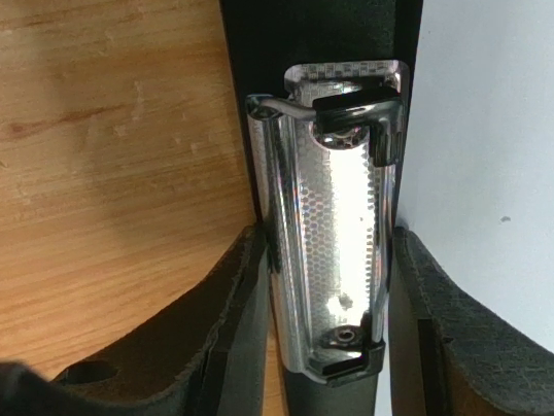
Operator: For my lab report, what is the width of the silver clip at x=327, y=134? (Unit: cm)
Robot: 2.8 cm
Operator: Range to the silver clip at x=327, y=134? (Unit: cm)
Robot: 12.7 cm
